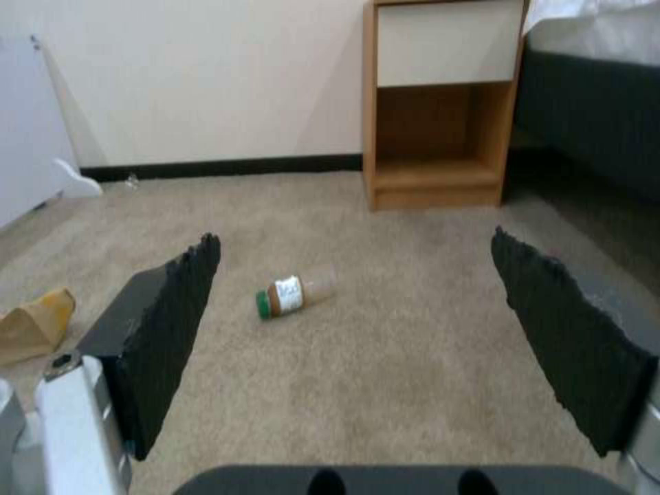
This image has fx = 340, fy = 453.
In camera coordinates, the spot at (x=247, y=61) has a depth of 115.9 centimeters.
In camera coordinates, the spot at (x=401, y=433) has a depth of 47.8 centimeters.
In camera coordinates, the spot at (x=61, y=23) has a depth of 112.2 centimeters.
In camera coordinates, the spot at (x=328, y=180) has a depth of 122.3 centimeters.
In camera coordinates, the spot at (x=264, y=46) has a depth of 114.0 centimeters.
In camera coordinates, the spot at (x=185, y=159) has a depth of 129.3 centimeters.
